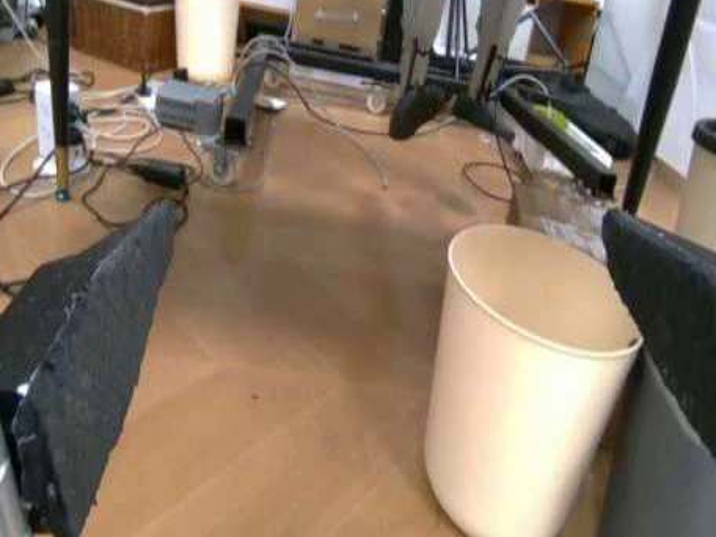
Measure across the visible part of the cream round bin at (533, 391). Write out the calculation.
Physical size: about 19.3 cm
Edges: (434, 379), (615, 401)
Size in the image = sqrt((615 - 434)^2 + (401 - 379)^2) = 182 px
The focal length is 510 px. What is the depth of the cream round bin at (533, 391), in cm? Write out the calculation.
Distance from the camera = focal length * physical size / size in the image = 510 * 19.3 / 182 = 54.1 cm
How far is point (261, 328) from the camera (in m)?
0.878
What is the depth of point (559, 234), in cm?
82.9
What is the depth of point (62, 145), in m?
1.052
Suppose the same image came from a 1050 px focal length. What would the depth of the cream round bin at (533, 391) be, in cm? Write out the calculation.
Distance from the camera = focal length * physical size / size in the image = 1050 * 19.3 / 182 = 111.3 cm
